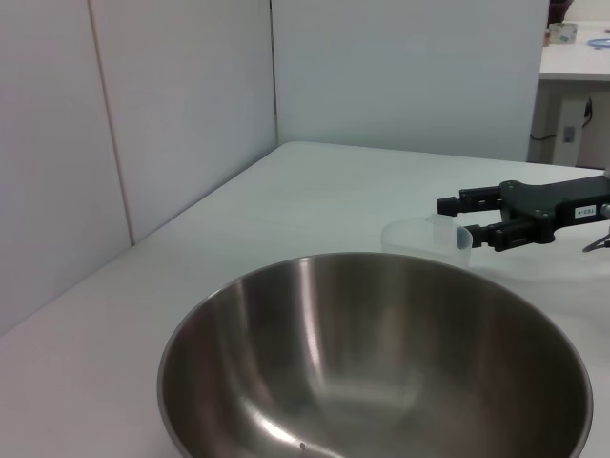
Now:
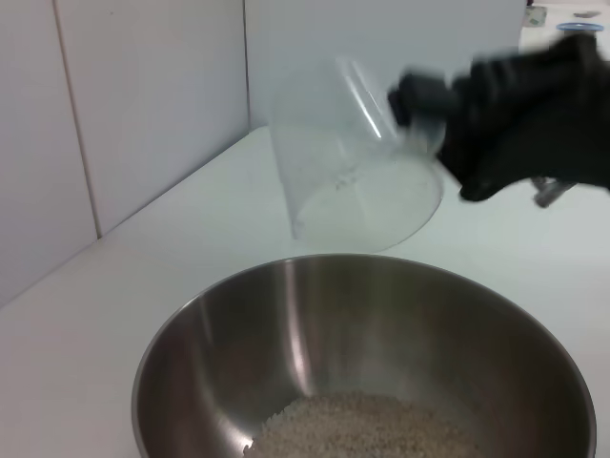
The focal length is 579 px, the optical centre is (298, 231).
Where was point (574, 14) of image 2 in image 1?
[605, 30]
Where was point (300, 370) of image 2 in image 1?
[317, 363]
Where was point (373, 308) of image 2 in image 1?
[385, 305]
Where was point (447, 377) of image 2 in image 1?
[455, 369]
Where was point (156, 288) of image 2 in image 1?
[185, 290]
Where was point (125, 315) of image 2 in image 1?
[156, 313]
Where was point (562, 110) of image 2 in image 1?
moved
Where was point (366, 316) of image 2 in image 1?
[379, 312]
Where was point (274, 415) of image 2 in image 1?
[291, 403]
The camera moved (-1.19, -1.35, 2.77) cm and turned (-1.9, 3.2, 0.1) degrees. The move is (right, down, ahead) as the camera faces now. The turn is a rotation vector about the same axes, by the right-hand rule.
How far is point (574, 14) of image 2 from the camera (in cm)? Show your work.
In image 1: (605, 30)
Lens distortion: small
Without the rotation = (605, 30) rotated by (1.9, -3.2, -0.1) degrees = (568, 14)
Parallax in x = 568 - 574 = -6 px, too small to triangulate
Depth by eye ≈ 204.9 cm
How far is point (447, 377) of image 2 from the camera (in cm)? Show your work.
In image 1: (455, 369)
Lens distortion: small
Without the rotation = (455, 369) rotated by (1.9, -3.2, -0.1) degrees = (420, 347)
Parallax in y = 347 - 377 = -30 px
Pixels from centre = 347 - 231 = 116 px
Depth = (focal length × move down - pixels from centre × move ahead) / parallax = (579 × (-1.35) - 116 × 2.77) / (-30) = (-781.65 - 321.32) / (-30) = -1102.97 / (-30) = 36.8 cm
